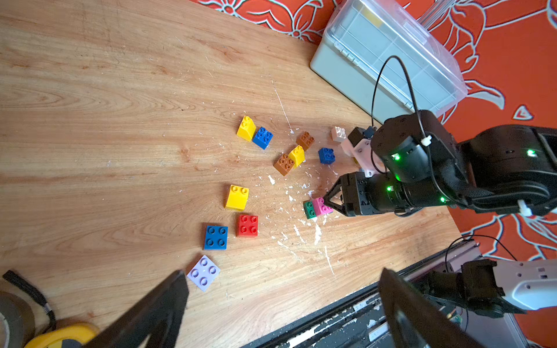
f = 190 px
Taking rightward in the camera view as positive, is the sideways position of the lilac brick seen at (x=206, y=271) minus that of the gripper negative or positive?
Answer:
negative
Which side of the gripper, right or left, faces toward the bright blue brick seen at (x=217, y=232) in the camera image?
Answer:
left
